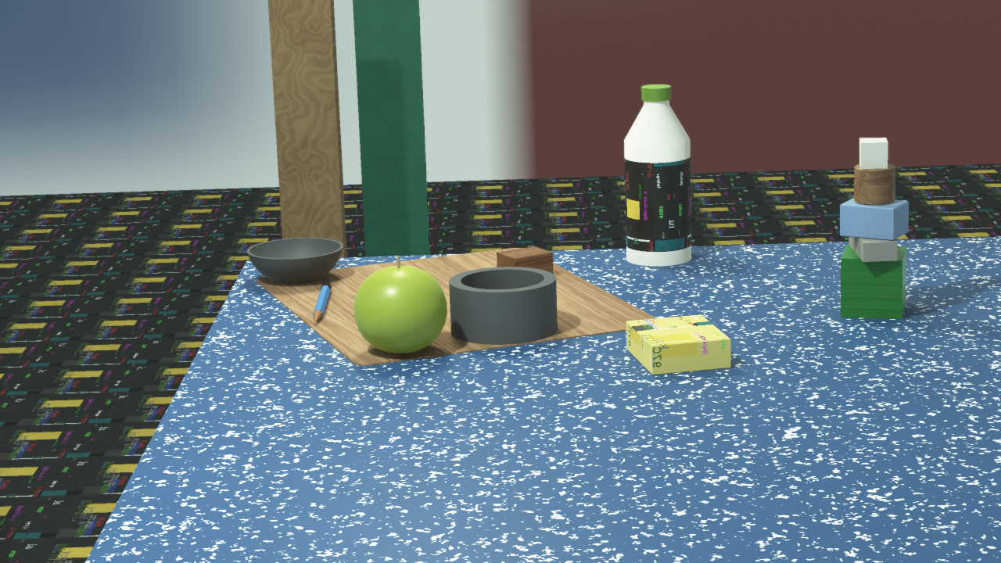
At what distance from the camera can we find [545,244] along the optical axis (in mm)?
5672

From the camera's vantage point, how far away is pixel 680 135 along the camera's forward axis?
2.12 metres

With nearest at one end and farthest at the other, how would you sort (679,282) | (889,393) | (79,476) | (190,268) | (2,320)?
1. (889,393)
2. (679,282)
3. (79,476)
4. (2,320)
5. (190,268)

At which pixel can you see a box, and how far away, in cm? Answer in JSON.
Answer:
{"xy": [678, 344], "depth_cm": 175.1}

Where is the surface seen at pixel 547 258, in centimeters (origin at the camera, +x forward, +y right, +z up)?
(209.0, 4.7, 2.3)

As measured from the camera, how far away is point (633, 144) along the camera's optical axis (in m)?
2.12

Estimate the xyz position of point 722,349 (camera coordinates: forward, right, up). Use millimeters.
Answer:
(1760, 187, -58)

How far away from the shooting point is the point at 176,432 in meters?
1.64

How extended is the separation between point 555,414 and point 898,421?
0.27m

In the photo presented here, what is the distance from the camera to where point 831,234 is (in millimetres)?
5665

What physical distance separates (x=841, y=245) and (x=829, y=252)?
0.04 meters

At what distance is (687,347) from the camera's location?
175.3cm

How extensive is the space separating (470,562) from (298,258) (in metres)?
0.77

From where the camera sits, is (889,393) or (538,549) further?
(889,393)

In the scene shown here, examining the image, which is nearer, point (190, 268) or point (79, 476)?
point (79, 476)

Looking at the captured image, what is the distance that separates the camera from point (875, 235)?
1892 millimetres

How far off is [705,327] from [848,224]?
0.20 metres

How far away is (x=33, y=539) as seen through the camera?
3.58m
